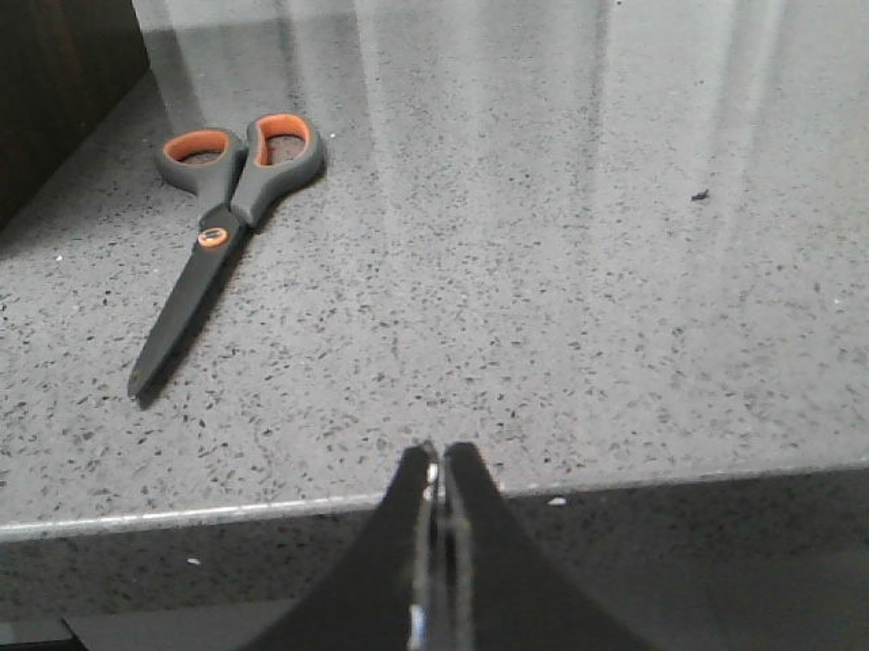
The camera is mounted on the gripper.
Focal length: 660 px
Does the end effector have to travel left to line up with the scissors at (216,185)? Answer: yes
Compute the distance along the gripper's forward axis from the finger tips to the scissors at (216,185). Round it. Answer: It's 0.18 m.
